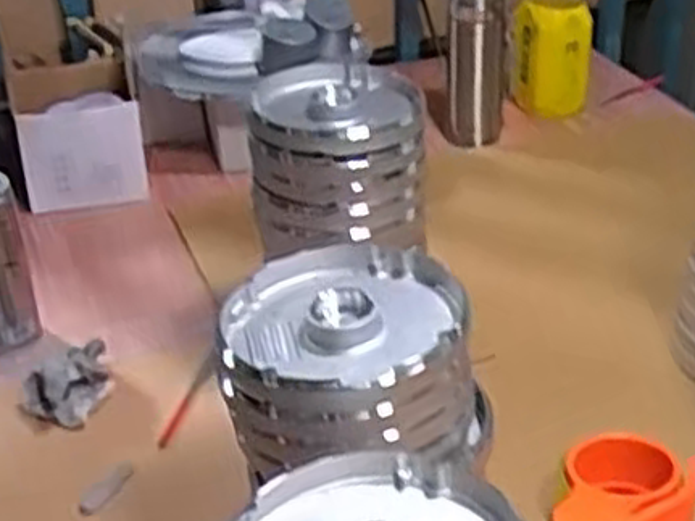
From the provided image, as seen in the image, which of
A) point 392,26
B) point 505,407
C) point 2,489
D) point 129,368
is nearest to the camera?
point 2,489

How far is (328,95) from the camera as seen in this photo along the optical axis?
0.86 metres

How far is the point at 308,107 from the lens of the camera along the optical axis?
85.8cm

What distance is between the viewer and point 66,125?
3.660 feet

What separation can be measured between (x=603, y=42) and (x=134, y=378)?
40.51 inches

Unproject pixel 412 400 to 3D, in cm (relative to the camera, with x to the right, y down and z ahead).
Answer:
(3.3, 7.1, 54.7)

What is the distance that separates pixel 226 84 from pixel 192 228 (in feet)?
0.53

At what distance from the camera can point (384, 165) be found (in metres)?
0.80

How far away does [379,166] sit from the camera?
803mm

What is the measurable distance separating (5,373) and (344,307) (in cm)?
44.5

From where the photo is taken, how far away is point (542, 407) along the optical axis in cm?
105.8

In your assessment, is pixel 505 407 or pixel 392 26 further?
pixel 392 26

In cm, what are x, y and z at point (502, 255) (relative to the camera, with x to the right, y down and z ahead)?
(16.5, -0.5, 115.0)

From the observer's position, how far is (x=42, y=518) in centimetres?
77.7

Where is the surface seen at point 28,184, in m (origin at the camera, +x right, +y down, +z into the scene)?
(-0.325, -0.077, 1.134)

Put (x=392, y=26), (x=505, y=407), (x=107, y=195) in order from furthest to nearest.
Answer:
(x=392, y=26), (x=107, y=195), (x=505, y=407)

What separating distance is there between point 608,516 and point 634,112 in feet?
2.65

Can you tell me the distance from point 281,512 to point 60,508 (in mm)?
327

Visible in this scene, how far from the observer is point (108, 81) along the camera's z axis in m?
1.24

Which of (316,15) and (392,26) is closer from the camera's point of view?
(316,15)

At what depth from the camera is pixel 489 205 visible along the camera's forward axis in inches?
46.84

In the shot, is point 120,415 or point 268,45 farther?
point 268,45

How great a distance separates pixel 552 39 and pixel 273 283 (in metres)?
0.81
